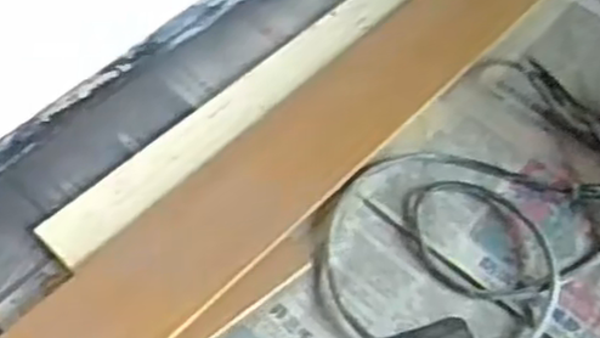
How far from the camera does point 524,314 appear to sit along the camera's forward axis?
2.144 ft

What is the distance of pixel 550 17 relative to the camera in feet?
2.671

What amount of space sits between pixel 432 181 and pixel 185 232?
7.99 inches

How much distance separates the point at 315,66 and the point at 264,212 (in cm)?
15.1

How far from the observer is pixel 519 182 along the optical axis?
718mm

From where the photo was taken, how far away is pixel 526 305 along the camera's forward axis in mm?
654

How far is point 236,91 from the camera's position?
28.09 inches

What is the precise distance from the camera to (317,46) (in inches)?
29.73

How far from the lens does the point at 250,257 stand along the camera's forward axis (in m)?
0.637

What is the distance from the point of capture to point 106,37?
73.4 cm

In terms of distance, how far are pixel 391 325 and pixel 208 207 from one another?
15.5cm

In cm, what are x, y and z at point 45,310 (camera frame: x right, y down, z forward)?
(-17.6, 9.9, 59.7)

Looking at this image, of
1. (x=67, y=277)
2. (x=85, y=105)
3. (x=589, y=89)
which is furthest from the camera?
(x=589, y=89)

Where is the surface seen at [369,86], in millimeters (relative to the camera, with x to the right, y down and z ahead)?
(57, -68, 736)

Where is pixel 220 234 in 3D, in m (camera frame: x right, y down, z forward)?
(-0.058, 0.048, 0.644)

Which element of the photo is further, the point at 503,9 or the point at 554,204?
the point at 503,9

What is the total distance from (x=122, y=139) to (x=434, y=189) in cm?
24.9

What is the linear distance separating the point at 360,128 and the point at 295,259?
130mm

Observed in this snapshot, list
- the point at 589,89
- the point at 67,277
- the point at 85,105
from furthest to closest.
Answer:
the point at 589,89
the point at 85,105
the point at 67,277

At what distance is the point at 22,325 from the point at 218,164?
18.8 centimetres

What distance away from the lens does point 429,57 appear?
762 millimetres

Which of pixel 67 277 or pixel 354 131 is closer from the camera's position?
pixel 67 277
